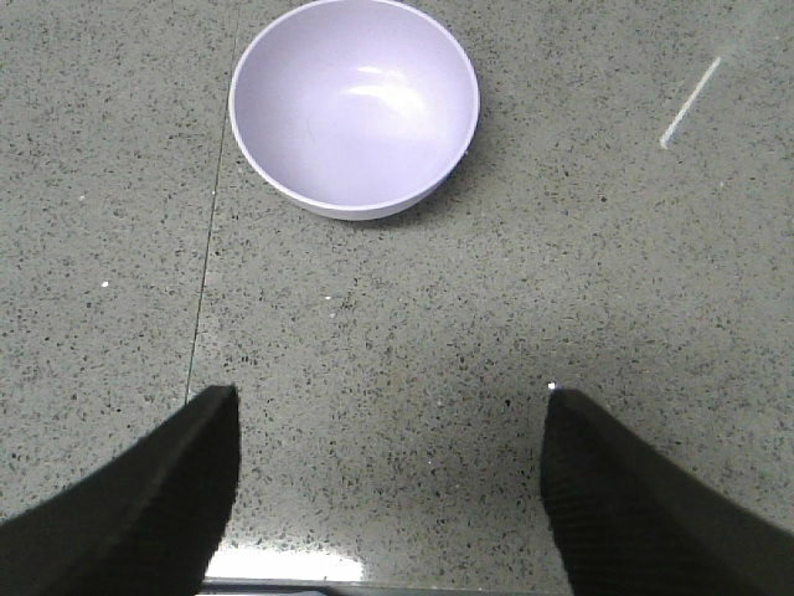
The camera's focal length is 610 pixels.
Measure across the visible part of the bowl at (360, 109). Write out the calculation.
Real size ≈ 13.2 cm
Edges: (230, 109), (478, 109)
Apparent size = 478 − 230 = 248 px
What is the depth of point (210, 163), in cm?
38.0
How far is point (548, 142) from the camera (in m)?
0.388
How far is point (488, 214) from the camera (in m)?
0.371
